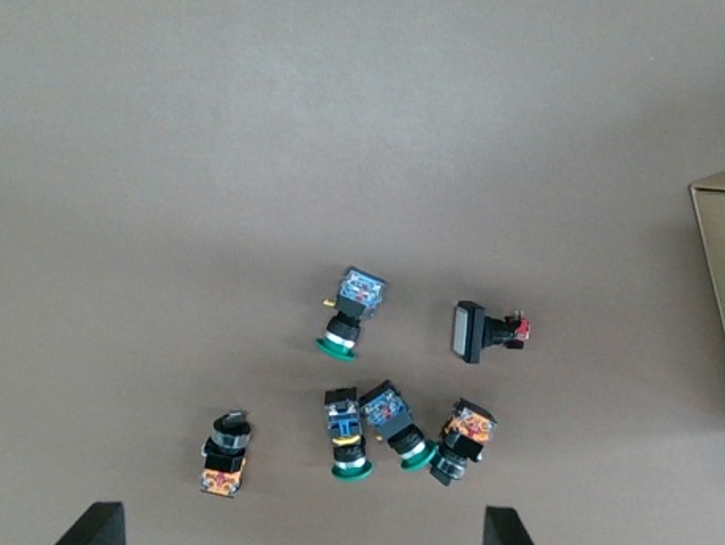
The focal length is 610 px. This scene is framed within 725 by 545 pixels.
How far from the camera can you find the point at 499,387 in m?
0.571

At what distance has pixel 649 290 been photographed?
560 mm

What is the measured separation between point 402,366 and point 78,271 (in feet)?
1.007

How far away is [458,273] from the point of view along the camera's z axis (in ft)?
1.817

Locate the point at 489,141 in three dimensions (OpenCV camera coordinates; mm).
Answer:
(110, -113, 537)

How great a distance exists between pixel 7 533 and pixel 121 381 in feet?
0.662

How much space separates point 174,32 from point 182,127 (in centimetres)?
7.7

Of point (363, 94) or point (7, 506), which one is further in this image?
point (7, 506)

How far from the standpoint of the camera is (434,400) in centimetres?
57.2

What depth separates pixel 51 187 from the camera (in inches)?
21.01

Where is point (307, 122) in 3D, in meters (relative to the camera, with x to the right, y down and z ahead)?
(-0.047, -0.128, 0.531)

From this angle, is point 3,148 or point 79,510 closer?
point 3,148

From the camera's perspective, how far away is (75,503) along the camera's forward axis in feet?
1.902

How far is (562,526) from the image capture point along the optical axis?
59.6 centimetres

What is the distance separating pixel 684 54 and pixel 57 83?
534mm

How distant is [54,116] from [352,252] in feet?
0.925

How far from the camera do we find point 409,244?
0.549m

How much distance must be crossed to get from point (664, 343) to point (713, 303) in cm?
5.6

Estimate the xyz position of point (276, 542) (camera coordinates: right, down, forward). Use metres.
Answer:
(-0.085, 0.267, 0.591)

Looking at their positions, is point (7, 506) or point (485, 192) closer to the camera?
point (485, 192)

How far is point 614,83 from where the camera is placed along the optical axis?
0.531m
